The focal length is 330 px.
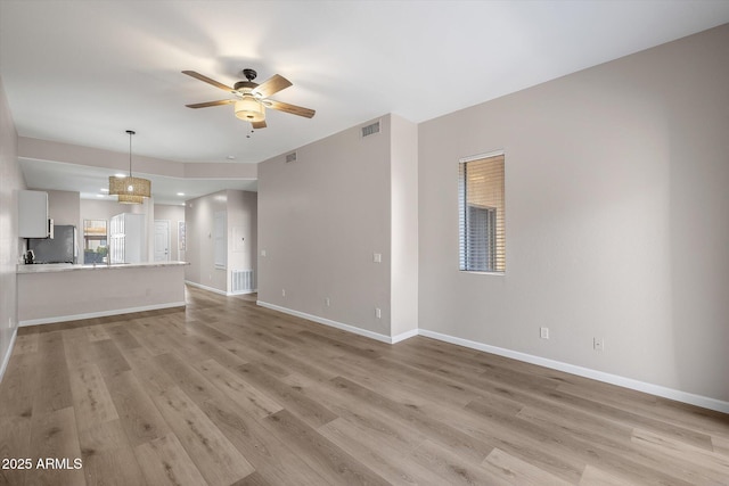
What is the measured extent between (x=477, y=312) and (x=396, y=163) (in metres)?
2.26

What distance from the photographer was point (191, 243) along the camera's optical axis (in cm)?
1029

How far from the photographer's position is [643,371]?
3.01m

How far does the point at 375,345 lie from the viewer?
4.37 metres

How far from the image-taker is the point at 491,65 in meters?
3.26

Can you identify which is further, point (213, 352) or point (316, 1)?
point (213, 352)

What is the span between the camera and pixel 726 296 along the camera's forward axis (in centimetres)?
264

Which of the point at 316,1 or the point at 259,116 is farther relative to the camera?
the point at 259,116

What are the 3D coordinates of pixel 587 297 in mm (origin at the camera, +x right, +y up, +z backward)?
(2266, -556, -3312)

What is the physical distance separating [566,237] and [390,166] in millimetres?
2269

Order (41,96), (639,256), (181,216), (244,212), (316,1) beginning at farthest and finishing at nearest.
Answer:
(181,216) > (244,212) > (41,96) > (639,256) > (316,1)

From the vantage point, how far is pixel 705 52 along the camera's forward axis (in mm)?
2736

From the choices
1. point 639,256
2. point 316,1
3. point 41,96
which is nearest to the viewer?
point 316,1

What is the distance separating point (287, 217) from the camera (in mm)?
6262

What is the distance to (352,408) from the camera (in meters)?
2.72

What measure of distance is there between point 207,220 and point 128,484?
8496 millimetres

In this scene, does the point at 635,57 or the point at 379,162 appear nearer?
the point at 635,57

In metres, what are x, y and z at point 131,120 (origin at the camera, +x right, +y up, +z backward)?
(-3.33, 1.76, -4.65)

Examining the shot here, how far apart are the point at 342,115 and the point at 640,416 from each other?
14.7 feet

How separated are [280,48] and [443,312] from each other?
3.66 metres

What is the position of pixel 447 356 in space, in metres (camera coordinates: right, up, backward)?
(0.99, -1.37, -3.91)

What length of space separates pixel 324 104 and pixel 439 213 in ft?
6.94

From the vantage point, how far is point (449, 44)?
291 cm
